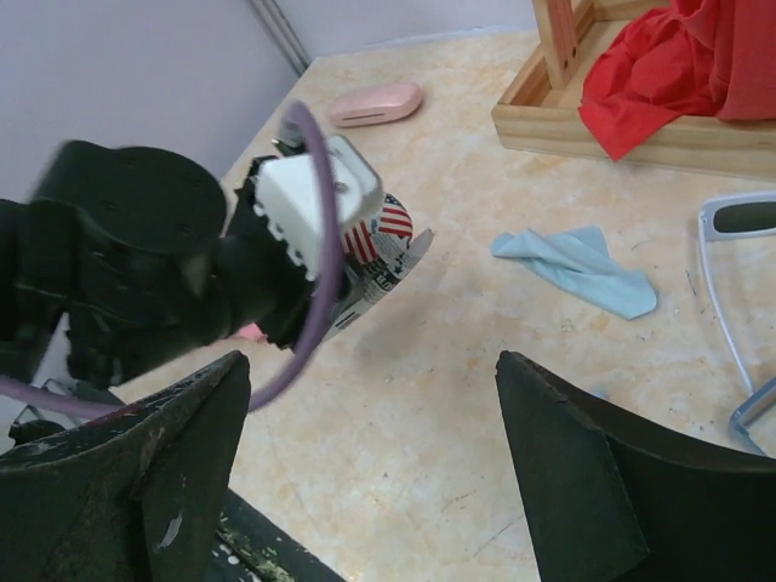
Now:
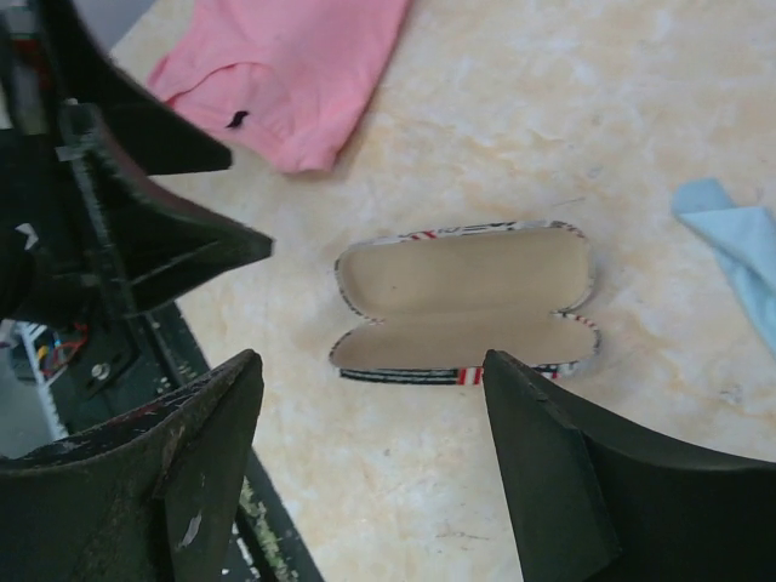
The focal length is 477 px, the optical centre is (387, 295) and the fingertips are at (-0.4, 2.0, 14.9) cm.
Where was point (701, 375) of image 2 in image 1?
[547, 324]
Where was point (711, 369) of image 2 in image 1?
[550, 318]
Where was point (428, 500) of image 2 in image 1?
[426, 489]
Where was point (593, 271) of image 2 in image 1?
[466, 303]
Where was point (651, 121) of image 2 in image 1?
[463, 222]
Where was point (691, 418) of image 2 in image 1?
[555, 348]
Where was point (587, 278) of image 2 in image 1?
[464, 308]
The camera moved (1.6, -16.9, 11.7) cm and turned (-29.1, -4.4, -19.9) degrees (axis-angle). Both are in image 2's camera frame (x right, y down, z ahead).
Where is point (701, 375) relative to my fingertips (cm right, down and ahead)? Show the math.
Same point in image 1: (547, 324)
Lens distortion: small
Corrected for the turn = (547, 324) rotated by (29.1, 4.4, 19.9) degrees = (626, 138)
Shift in y = 138 - 375 = -237 px
Pixels from centre = 138 - 295 = -157 px
Depth = (focal length × move down - pixels from centre × move ahead) / shift = (477 × (-16.9) - (-157) × 11.7) / (-237) = (-8061.3 - (-1836.9)) / (-237) = -6224.4 / (-237) = 26.3 cm
Right of the camera ≈ 17.6 cm
Down from the camera ≈ 4.5 cm
From the fingertips = (right, down, depth) - fingertips = (17.6, 4.5, 26.3) - (-0.4, 2.0, 14.9) = (18.0, 2.5, 11.4) cm
Between the fingers? no
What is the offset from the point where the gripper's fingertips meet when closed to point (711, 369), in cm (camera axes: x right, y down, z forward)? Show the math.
Same point in image 1: (550, 318)
Lens distortion: small
Corrected for the turn = (550, 318) rotated by (29.1, 4.4, 19.9) degrees = (632, 133)
Shift in y = 133 - 369 = -236 px
Pixels from centre = 133 - 295 = -162 px
Depth = (focal length × move down - pixels from centre × move ahead) / shift = (477 × (-16.9) - (-162) × 11.7) / (-236) = (-8061.3 - (-1895.4)) / (-236) = -6165.9 / (-236) = 26.1 cm
Right of the camera ≈ 18.0 cm
Down from the camera ≈ 4.1 cm
From the fingertips = (right, down, depth) - fingertips = (18.0, 4.1, 26.1) - (-0.4, 2.0, 14.9) = (18.4, 2.1, 11.2) cm
Between the fingers? no
